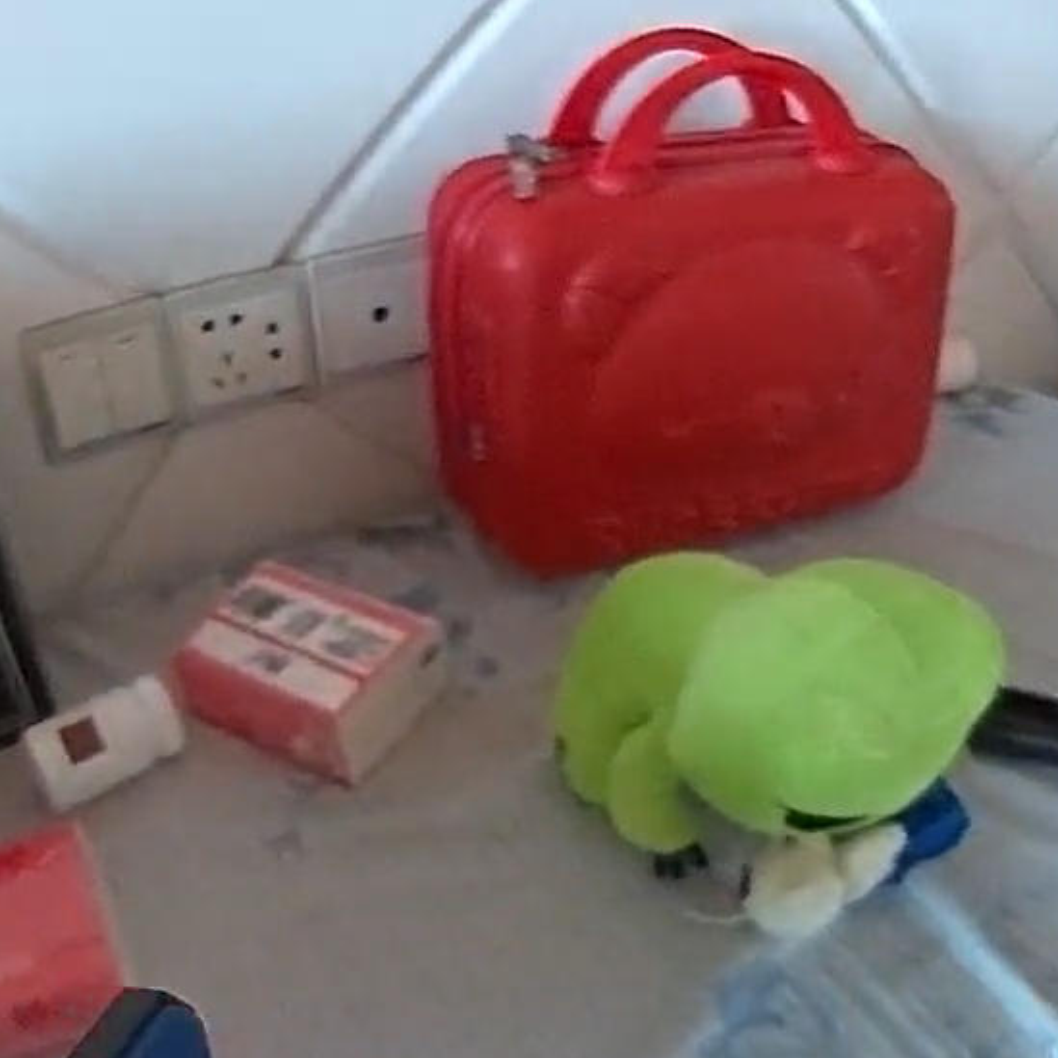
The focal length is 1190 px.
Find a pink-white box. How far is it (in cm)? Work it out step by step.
Pixel: (309, 669)
Edges: (263, 754), (344, 587)
Apparent size = √((344 − 263)² + (754 − 587)²) = 186 px
Actual size ≈ 9.4 cm
Depth = focal length × actual size / apparent size = 1190 × 9.4 / 186 = 60.1 cm
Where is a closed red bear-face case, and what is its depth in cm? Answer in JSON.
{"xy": [685, 351], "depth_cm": 60.4}
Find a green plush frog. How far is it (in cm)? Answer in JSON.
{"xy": [775, 708], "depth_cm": 43.2}
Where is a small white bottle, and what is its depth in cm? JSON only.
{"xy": [108, 740], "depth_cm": 52.9}
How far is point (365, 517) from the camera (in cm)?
74.3
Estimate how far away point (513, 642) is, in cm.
65.4
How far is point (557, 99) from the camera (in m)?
0.656
